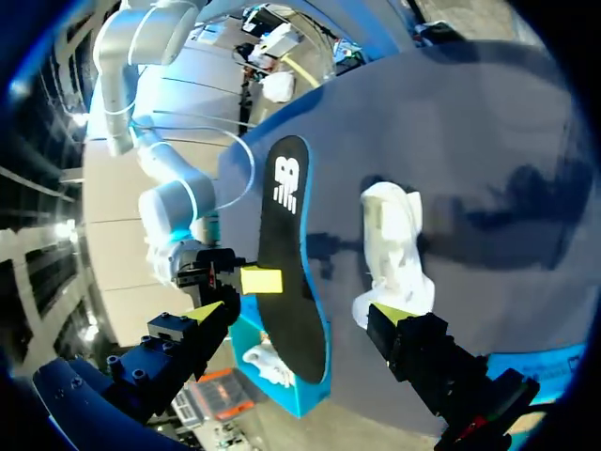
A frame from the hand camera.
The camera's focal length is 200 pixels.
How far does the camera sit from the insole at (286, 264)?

~17.3 centimetres

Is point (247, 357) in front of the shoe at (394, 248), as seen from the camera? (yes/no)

no

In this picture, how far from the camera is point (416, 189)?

~31.3 centimetres

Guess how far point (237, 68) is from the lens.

~196.8 centimetres

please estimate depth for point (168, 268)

~26.1 centimetres

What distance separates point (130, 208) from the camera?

~140.6 centimetres

